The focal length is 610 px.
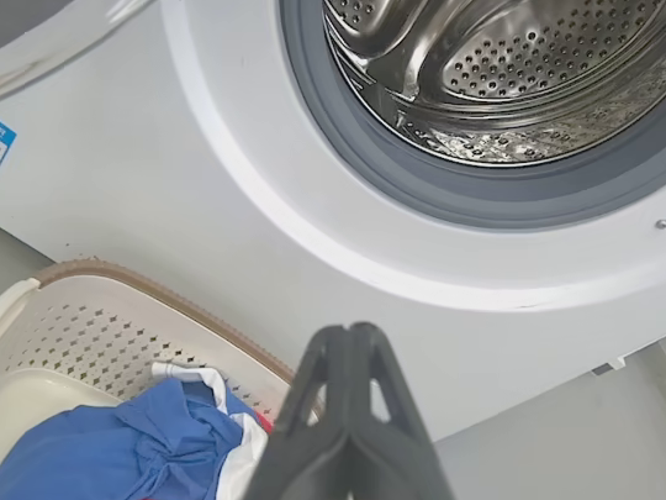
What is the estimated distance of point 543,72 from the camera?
806mm

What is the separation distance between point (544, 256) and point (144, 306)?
1.137 ft

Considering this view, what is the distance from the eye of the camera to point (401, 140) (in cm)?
49.7

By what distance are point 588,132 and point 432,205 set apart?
144 millimetres

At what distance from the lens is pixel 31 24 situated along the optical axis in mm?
272

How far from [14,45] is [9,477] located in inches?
13.29

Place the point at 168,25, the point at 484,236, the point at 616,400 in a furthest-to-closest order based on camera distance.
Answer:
the point at 616,400 > the point at 484,236 > the point at 168,25

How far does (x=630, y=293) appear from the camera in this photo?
1.656ft

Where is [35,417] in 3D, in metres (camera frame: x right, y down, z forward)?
(-0.259, 0.147, 0.529)

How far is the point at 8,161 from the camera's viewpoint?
0.536 m

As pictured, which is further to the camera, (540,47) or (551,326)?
(540,47)

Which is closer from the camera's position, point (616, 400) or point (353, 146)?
point (353, 146)

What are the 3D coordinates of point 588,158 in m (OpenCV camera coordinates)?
(0.211, -0.076, 0.494)

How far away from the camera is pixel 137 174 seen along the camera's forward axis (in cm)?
51.9

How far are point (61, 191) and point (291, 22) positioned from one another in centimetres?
25.8

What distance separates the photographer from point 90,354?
554 mm

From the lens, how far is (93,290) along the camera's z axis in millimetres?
499

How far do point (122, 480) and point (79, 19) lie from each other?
1.124 ft

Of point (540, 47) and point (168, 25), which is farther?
point (540, 47)

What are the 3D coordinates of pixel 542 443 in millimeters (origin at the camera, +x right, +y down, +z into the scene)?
(381, 356, 1059)

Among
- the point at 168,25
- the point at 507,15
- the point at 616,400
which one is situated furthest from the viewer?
the point at 616,400

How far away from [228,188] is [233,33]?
0.395 ft

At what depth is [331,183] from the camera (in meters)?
0.511
